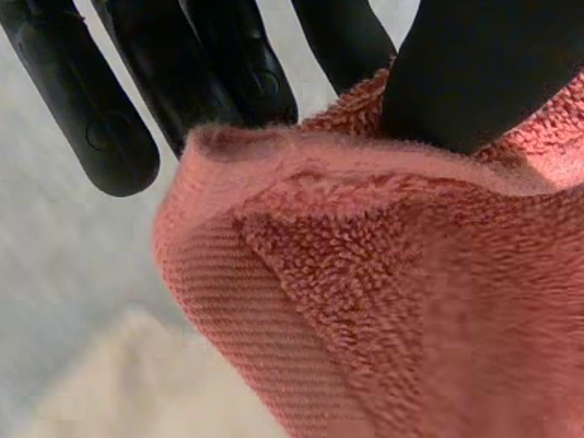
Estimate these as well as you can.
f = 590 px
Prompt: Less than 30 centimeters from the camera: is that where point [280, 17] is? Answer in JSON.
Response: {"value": false}

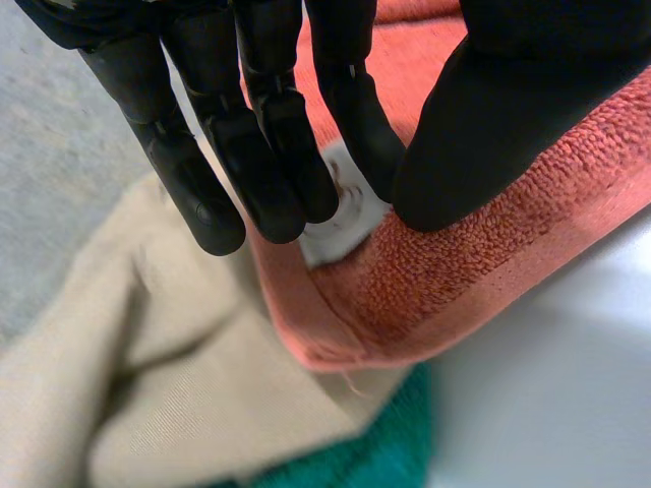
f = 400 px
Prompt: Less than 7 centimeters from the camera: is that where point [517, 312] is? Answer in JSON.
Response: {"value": false}

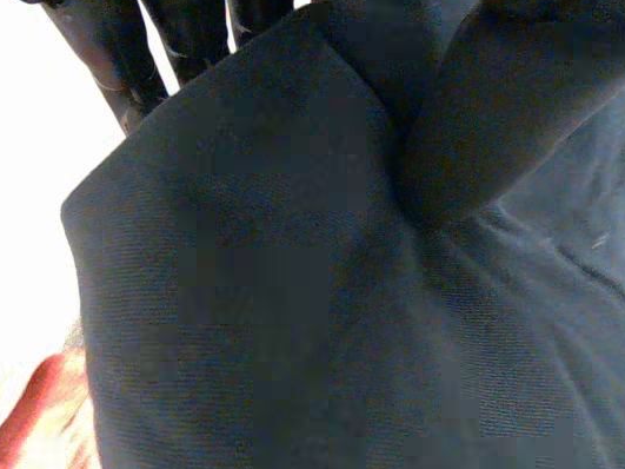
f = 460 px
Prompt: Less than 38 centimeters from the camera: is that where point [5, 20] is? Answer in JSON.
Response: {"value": false}

